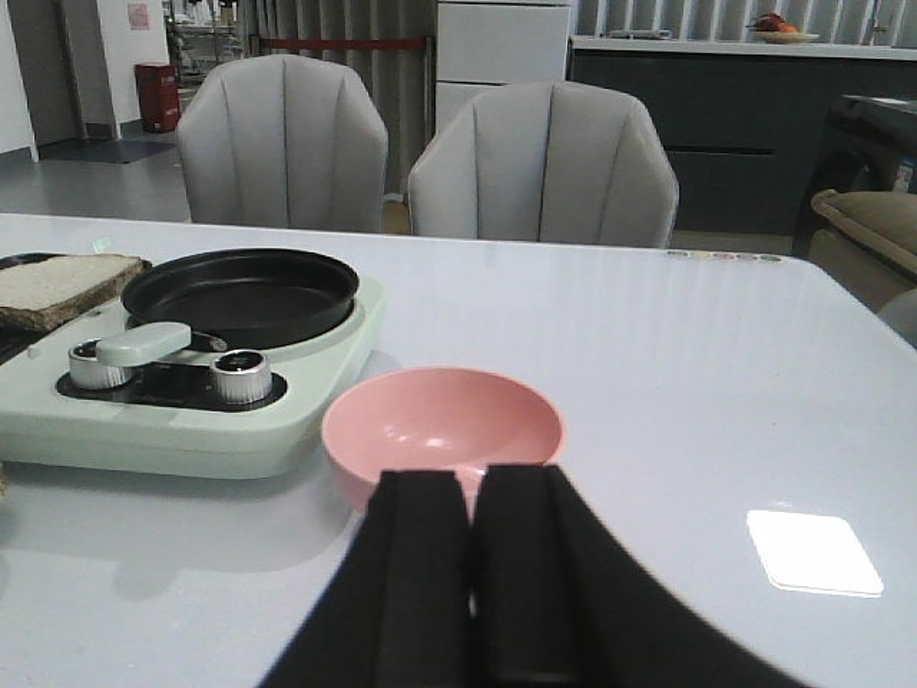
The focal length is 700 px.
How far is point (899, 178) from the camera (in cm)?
166.3
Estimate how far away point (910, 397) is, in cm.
55.7
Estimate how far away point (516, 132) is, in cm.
133.5
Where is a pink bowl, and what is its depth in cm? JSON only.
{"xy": [447, 419], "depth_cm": 44.0}
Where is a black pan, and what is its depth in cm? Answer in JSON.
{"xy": [250, 297], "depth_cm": 55.6}
